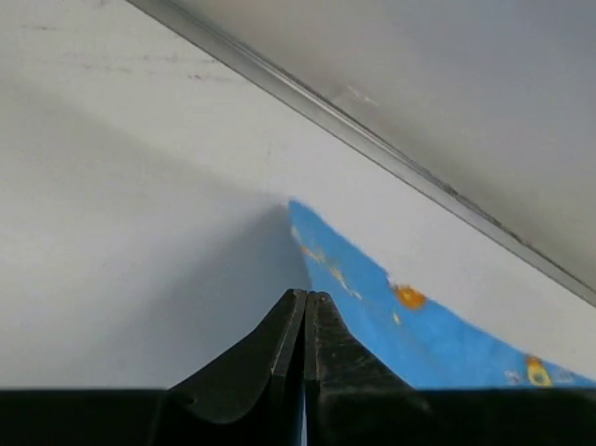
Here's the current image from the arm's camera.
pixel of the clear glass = Can't see any clear glass.
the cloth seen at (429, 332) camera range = 51.5 cm.
